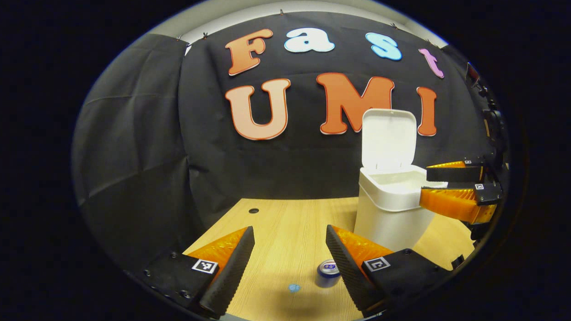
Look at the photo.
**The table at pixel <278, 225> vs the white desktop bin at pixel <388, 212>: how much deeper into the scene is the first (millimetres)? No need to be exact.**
~261 mm

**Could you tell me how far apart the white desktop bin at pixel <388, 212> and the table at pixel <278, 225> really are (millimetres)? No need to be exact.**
~395 mm

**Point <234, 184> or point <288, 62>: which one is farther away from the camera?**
point <234, 184>

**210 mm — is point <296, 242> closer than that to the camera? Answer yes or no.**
no

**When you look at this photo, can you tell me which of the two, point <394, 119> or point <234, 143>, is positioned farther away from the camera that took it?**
point <234, 143>

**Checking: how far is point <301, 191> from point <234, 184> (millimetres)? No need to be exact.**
~361 mm

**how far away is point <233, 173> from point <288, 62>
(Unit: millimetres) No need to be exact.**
~681 mm

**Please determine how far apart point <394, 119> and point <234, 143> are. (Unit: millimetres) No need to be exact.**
~678 mm

